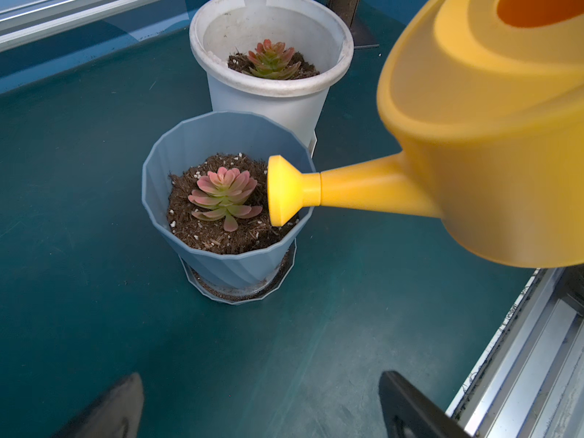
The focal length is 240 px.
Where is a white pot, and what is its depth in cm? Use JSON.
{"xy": [257, 106], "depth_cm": 23.1}
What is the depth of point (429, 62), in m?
0.094
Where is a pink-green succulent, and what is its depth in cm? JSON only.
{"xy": [225, 195], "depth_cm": 21.1}
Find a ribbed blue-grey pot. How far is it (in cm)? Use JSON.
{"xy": [157, 179], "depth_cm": 20.8}
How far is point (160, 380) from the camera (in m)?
0.240
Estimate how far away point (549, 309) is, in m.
0.295
